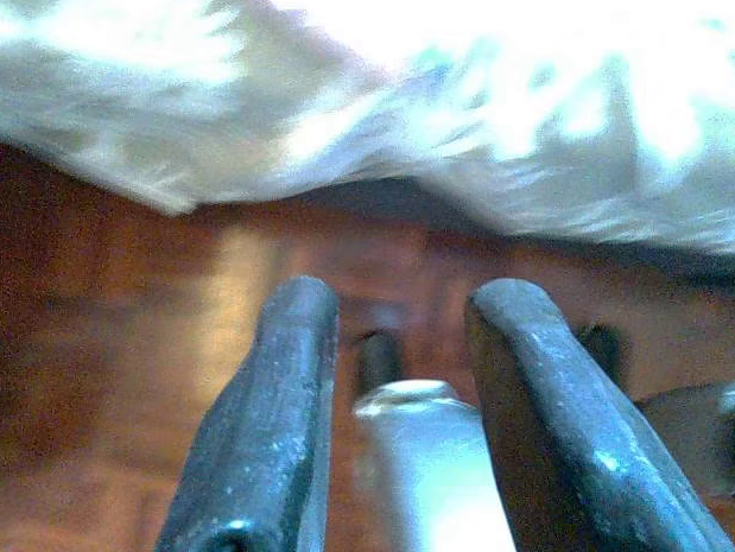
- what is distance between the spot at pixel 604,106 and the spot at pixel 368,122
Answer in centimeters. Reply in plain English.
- Straight-line distance, the spot at pixel 604,106 to the spot at pixel 368,122: 12.8 centimetres.
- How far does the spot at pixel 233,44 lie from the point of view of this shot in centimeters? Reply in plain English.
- From the look of it, the spot at pixel 233,44 is 24.3 centimetres from the camera.
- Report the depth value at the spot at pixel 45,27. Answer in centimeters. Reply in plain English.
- Seen from the camera, the spot at pixel 45,27 lies at a depth of 24.6 centimetres.
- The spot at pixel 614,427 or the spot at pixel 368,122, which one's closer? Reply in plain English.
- From the camera's viewpoint, the closer of the spot at pixel 368,122 and the spot at pixel 614,427 is the spot at pixel 614,427.
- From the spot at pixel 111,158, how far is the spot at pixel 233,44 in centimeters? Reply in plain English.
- A straight line from the spot at pixel 111,158 to the spot at pixel 233,44 would be 21.0 centimetres long.
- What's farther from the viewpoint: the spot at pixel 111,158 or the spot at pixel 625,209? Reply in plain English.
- When the spot at pixel 111,158 and the spot at pixel 625,209 are compared by camera distance, the farther is the spot at pixel 111,158.
